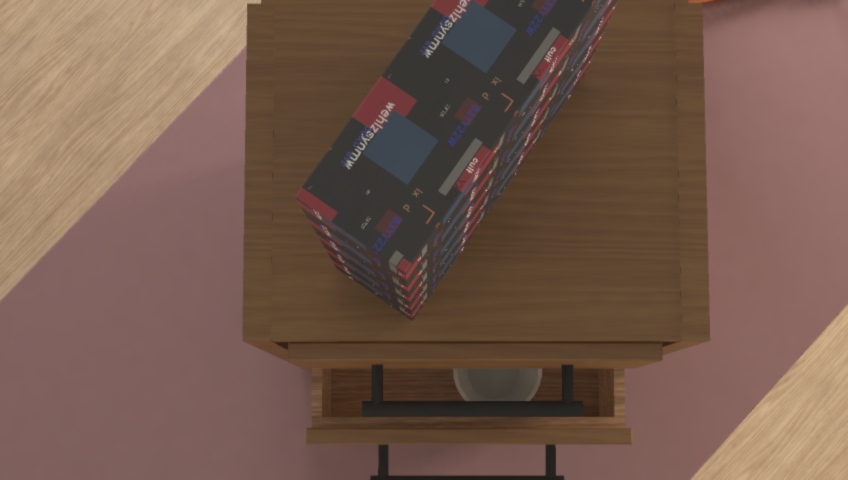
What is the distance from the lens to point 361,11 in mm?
982

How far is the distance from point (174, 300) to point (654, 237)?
1.995ft

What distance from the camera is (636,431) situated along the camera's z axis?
4.651ft

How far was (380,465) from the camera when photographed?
1.177 meters

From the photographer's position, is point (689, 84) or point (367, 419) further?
point (367, 419)

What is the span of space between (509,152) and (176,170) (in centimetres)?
72.4

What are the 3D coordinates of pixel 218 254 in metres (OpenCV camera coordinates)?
(-0.194, 0.014, 1.439)

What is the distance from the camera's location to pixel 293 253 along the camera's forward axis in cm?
96.3

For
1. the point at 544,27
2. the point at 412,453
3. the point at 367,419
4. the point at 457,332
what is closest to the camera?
the point at 544,27

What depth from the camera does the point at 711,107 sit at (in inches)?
57.28

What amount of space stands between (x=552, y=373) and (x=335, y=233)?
0.579 meters

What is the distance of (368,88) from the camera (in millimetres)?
976

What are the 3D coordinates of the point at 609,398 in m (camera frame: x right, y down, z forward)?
(0.143, 0.123, 1.177)

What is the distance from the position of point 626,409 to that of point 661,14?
0.535m

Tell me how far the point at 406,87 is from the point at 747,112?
852mm

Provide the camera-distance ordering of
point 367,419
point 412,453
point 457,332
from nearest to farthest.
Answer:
1. point 457,332
2. point 367,419
3. point 412,453

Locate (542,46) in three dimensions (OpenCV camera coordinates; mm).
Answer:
(52, -85, 667)

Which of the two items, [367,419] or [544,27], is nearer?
[544,27]

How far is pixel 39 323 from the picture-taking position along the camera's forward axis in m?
1.432

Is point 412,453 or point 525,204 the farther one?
point 412,453

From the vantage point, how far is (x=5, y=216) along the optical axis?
2222 mm

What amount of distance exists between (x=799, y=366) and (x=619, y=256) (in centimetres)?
131.1

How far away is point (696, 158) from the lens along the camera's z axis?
96.9cm
